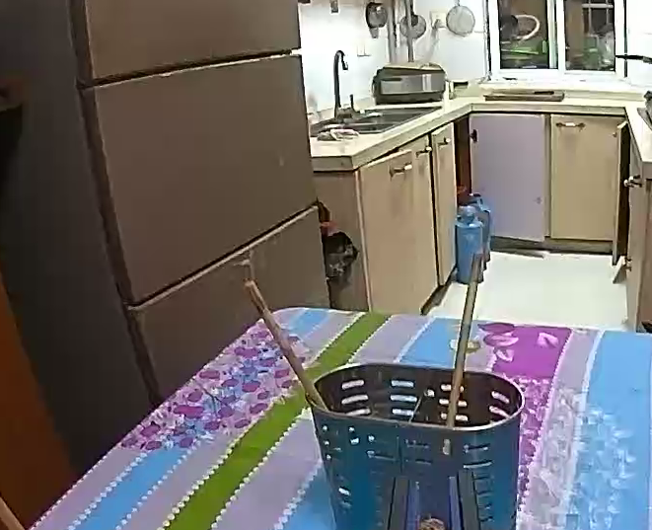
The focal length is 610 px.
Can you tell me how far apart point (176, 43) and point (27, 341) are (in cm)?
66.6

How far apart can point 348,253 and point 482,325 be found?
104.4 cm

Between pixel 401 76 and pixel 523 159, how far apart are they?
2.523 feet

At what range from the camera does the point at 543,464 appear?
51.6cm

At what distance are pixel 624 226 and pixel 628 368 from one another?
7.372 ft

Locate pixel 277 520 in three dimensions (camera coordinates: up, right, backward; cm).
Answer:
(-22.2, -4.8, -50.2)

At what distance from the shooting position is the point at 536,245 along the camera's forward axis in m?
3.10

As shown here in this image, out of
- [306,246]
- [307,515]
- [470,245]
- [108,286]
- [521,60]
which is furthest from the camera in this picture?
[521,60]

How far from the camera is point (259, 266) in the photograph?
1.22 m

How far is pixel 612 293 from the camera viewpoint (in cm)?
250.6

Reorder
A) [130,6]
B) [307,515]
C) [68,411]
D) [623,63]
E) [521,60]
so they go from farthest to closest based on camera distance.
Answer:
[521,60]
[623,63]
[68,411]
[130,6]
[307,515]

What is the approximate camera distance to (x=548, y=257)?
3.01 meters

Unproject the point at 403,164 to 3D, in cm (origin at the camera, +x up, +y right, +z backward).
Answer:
(35.4, 26.6, -210.2)

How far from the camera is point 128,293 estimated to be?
94.7cm

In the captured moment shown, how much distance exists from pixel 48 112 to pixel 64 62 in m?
0.09

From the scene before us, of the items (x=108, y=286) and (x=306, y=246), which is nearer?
(x=108, y=286)

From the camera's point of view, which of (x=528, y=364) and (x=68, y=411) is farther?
(x=68, y=411)

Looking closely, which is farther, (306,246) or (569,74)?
(569,74)

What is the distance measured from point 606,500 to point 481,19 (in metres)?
3.24

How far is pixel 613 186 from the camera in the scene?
8.940ft

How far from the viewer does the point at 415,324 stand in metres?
0.84

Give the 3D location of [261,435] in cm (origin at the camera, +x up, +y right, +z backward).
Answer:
(-18.1, -7.2, -63.4)

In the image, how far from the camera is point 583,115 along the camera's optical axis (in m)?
2.72
